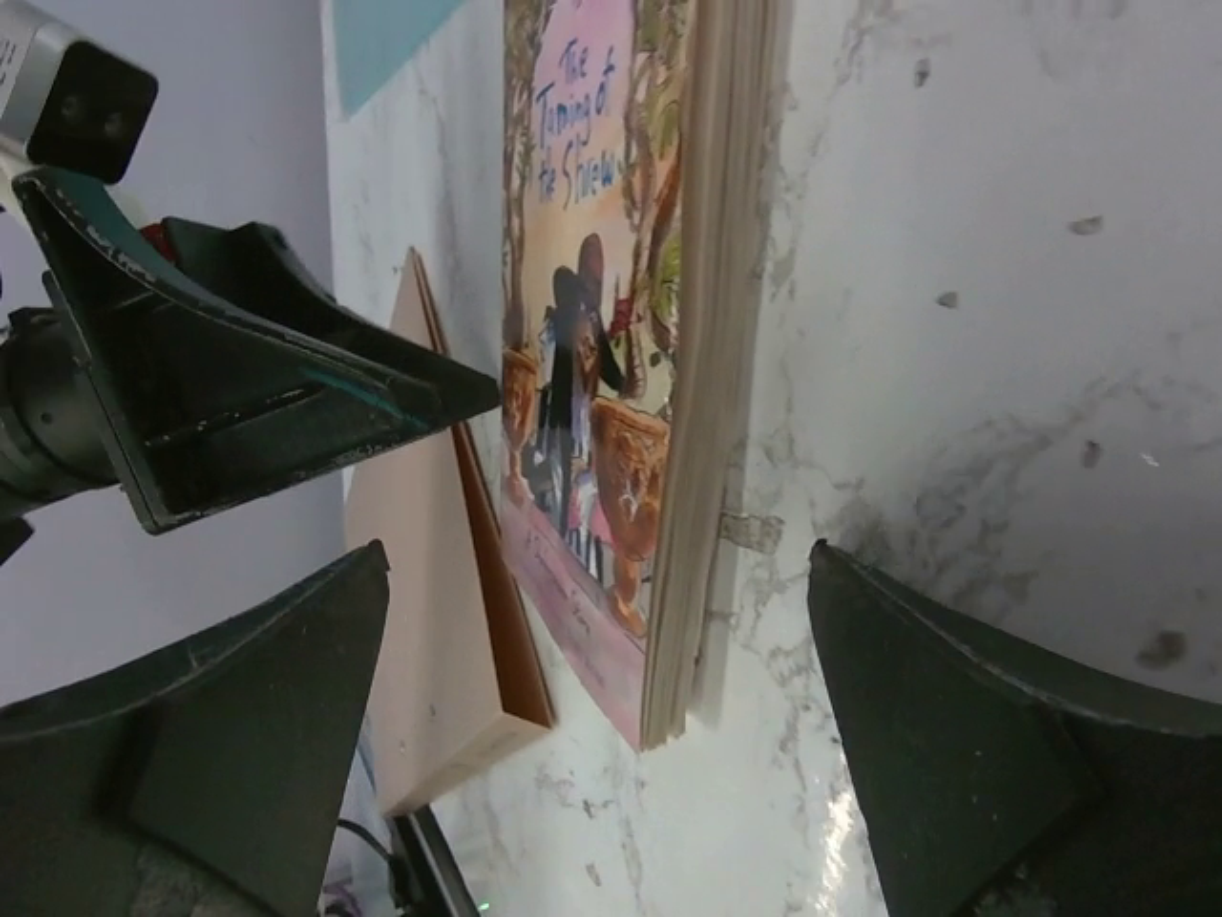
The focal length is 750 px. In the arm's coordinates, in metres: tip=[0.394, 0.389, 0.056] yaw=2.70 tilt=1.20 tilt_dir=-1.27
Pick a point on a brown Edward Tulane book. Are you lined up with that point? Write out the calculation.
Brown Edward Tulane book: pixel (461, 696)
Going straight down, the gripper lands at: (758, 539)
Offset right in the picture: about -0.173 m
Offset up in the picture: about -0.100 m
Picture right, in the arm's axes = (cos(yaw), sin(yaw)) = (cos(2.70), sin(2.70)) = (-0.904, 0.427)
Picture up, in the arm's axes = (-sin(yaw), cos(yaw)) = (-0.427, -0.904)
Move = offset right * picture right + offset up * picture up = -0.173 * (-0.904, 0.427) + (-0.100) * (-0.427, -0.904) = (0.199, 0.017) m
Target = tip + move = (0.394, 0.389) + (0.199, 0.017) = (0.593, 0.406) m
Distance to move = sqrt(0.199^2 + 0.017^2) = 0.200 m
Lined up (within 0.02 m)? 0.200 >= 0.02, so no
